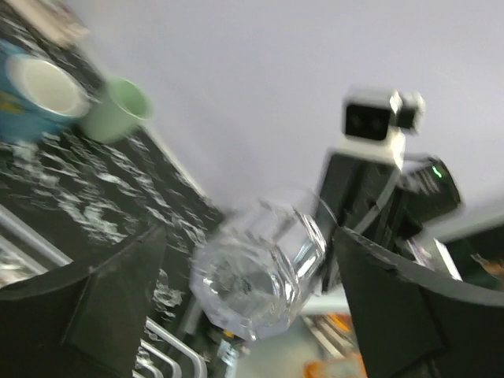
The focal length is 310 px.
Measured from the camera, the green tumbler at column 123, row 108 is nineteen inches away.
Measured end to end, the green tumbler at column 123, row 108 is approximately five inches.
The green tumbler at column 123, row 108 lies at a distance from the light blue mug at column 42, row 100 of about five inches.
